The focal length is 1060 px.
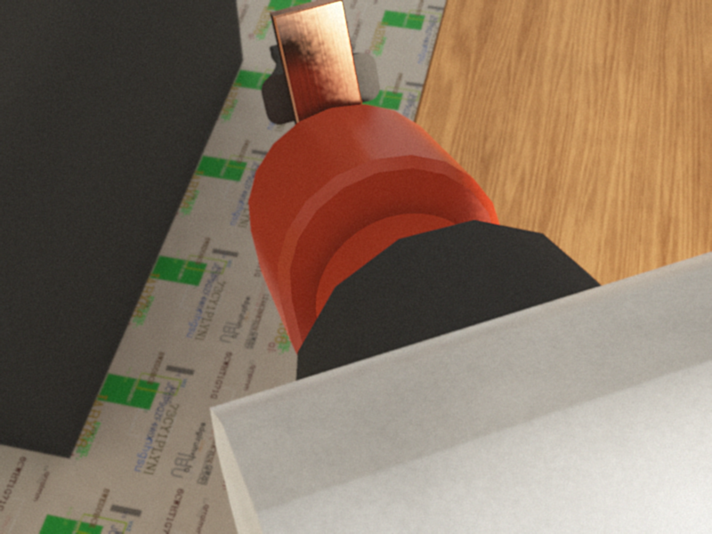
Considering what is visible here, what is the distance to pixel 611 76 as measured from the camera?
633 mm

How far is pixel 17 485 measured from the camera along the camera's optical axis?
1200 mm

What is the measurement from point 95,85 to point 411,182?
920mm

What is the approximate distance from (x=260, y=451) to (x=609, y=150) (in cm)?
48.7

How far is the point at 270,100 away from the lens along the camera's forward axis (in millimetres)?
294

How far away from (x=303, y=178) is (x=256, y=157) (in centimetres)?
127.1

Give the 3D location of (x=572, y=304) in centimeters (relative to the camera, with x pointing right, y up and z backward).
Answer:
(3.5, -0.6, -17.0)

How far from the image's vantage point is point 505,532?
5.06 inches

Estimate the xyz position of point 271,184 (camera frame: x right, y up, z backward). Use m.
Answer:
(-0.022, 0.022, -0.278)

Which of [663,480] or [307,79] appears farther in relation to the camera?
[307,79]

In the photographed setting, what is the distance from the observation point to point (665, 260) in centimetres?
54.5

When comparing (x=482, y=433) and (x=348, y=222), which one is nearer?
(x=482, y=433)

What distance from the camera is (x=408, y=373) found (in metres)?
0.15

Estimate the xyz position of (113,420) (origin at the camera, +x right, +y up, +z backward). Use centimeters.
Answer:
(-28.6, -18.1, -125.2)

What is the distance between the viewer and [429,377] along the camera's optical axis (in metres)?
0.15

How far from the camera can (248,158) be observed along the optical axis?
152.0cm

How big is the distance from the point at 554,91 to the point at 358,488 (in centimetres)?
52.4

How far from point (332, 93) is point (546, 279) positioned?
0.383 feet

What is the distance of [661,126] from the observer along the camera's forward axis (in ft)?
1.99

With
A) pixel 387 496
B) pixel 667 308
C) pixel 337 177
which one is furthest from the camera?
pixel 337 177

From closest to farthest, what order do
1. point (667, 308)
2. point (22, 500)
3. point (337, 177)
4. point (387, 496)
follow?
point (387, 496) → point (667, 308) → point (337, 177) → point (22, 500)

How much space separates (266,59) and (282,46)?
4.603 ft

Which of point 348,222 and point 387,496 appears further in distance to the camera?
point 348,222
